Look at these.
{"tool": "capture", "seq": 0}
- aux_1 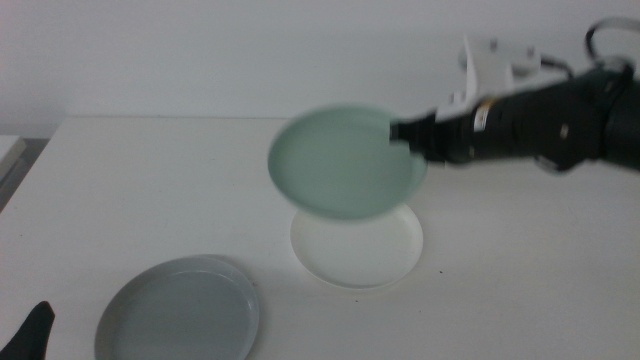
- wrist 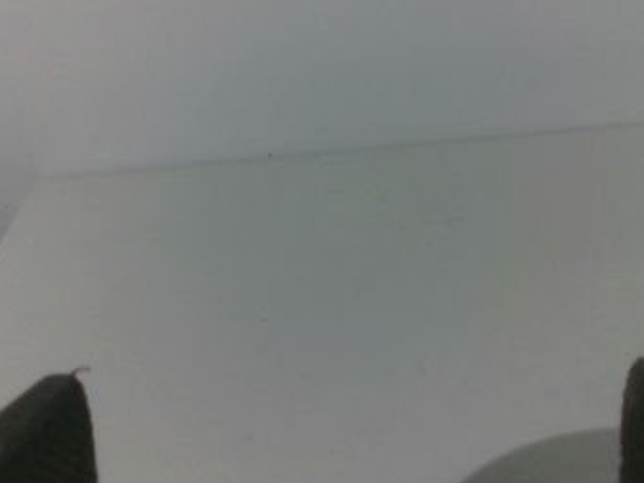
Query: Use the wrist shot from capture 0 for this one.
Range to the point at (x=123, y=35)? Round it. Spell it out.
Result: Sixty centimetres
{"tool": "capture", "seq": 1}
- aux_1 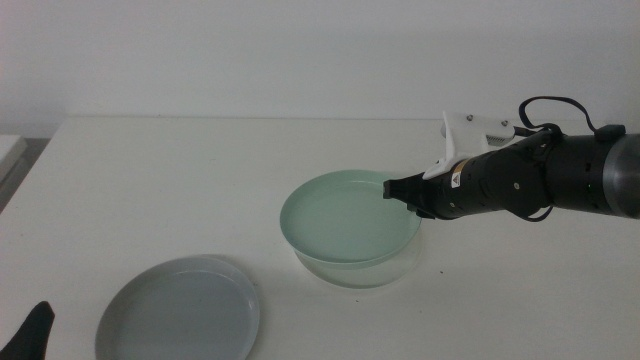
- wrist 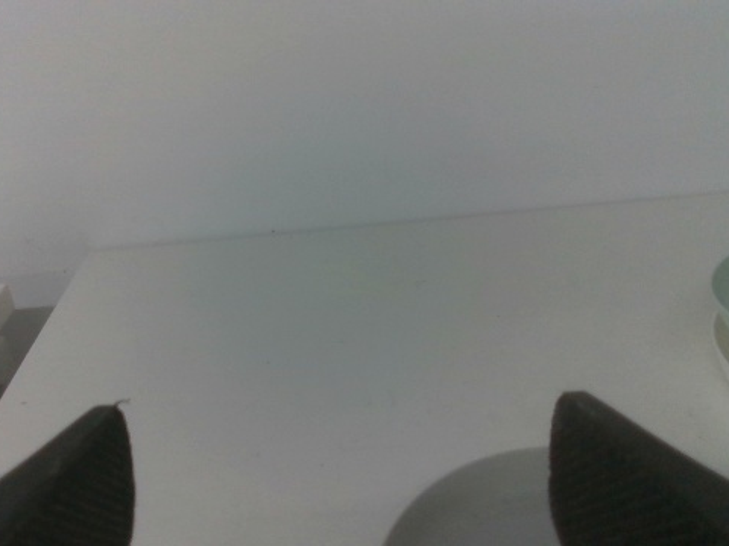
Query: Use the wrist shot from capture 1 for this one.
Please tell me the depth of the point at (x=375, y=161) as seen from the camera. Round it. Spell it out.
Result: Sixty-two centimetres
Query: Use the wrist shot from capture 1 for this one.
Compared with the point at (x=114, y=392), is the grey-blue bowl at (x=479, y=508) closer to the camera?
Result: Yep
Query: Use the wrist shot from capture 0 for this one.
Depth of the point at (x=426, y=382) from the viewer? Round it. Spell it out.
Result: Forty-one centimetres
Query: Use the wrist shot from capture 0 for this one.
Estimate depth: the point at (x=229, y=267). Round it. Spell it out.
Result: Fifty-two centimetres
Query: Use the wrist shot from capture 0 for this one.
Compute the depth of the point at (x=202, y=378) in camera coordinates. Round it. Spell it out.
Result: Forty-three centimetres
